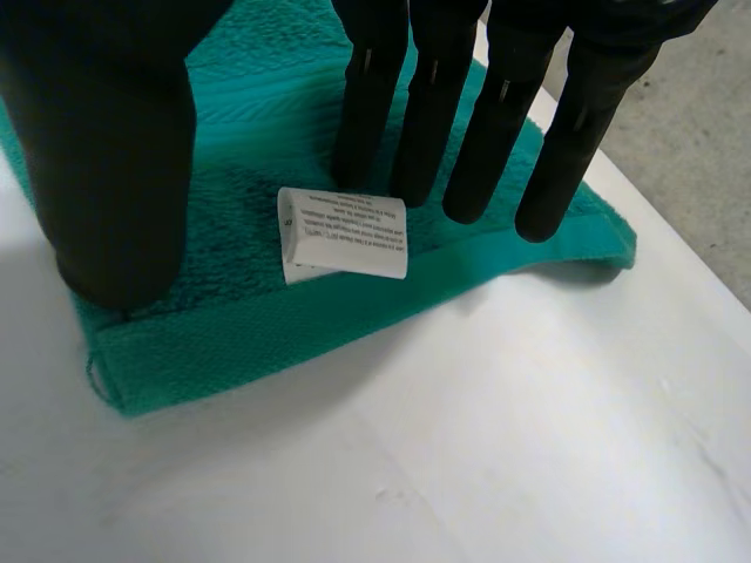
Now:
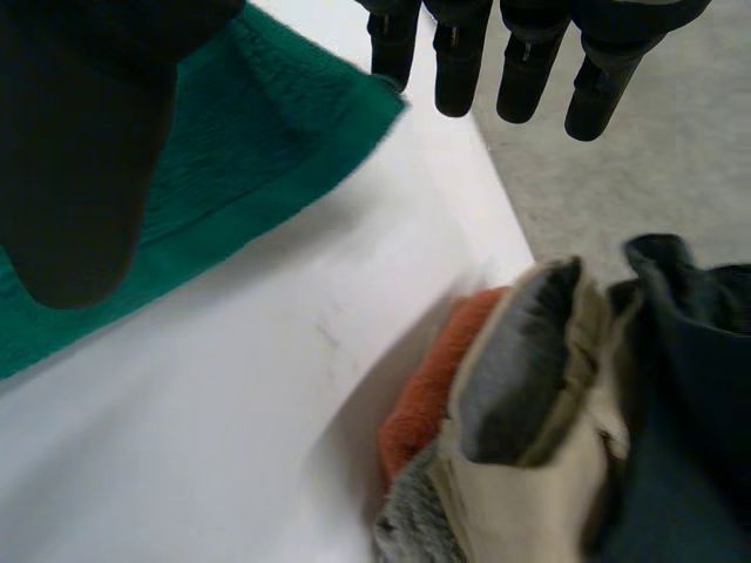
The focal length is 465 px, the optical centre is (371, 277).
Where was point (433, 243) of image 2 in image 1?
[722, 356]
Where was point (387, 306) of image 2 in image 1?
[732, 427]
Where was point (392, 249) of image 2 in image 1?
[703, 367]
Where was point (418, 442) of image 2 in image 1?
out of view
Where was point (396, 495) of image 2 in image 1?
out of view
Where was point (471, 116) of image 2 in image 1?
[671, 227]
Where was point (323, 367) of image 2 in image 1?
[725, 500]
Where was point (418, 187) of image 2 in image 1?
[684, 303]
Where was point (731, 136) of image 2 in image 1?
out of view
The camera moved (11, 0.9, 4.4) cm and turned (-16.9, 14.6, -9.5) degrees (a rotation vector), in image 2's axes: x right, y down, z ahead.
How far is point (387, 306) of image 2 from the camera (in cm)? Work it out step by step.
Match in image 1: (732, 427)
Lens distortion: small
Corrected for the turn = (732, 427) rotated by (16.9, -14.6, 9.5) degrees = (544, 313)
Shift in x = 544 - 387 = 157 px
Pixels from centre = 544 - 371 = 173 px
Depth = (focal length * move right - pixels from centre * move ahead) / shift = (465 * 11 - 173 * 4.4) / 157 = (5115 - 761.2) / 157 = 4353.8 / 157 = 27.7 cm
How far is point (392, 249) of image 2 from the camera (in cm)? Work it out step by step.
Match in image 1: (703, 367)
Lens distortion: small
Corrected for the turn = (703, 367) rotated by (16.9, -14.6, 9.5) degrees = (538, 263)
Shift in x = 538 - 392 = 146 px
Pixels from centre = 538 - 371 = 167 px
Depth = (focal length * move right - pixels from centre * move ahead) / shift = (465 * 11 - 167 * 4.4) / 146 = (5115 - 734.8) / 146 = 4380.2 / 146 = 30.0 cm
